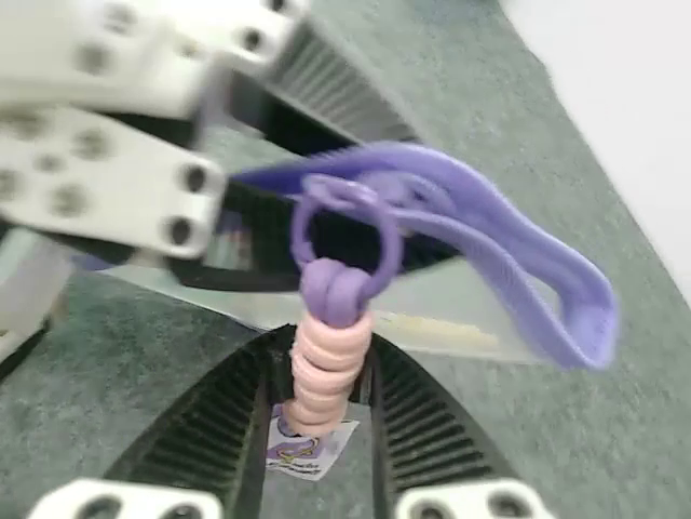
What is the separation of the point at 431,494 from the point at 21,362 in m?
0.263

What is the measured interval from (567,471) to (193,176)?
346mm

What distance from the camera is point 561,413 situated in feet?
1.195

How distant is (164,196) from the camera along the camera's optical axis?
0.324ft

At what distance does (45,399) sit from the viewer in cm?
25.6

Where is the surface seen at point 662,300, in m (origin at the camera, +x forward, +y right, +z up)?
(0.459, 0.287, -0.037)

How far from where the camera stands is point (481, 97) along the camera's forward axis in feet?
1.618

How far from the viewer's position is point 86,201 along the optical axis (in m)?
0.094

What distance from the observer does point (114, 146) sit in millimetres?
95

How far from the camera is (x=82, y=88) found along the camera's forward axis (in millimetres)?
89

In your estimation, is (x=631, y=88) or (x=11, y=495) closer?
(x=11, y=495)

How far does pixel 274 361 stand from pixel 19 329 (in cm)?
20.6

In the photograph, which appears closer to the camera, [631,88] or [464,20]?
[631,88]

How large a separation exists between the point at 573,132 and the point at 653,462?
32.7 centimetres

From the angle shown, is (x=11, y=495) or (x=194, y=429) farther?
(x=11, y=495)

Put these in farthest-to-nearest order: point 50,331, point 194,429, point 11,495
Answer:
point 50,331
point 11,495
point 194,429

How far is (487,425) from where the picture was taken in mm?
339

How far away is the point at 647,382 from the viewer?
0.407 meters

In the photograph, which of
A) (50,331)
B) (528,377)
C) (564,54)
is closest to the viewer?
(50,331)

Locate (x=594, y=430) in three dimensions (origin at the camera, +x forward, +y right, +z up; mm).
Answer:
(368, 179, -128)

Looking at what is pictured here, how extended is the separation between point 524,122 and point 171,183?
470 mm

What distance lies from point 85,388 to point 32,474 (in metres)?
0.046

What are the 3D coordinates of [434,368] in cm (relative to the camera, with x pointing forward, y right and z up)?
(34.4, 5.5, -7.6)
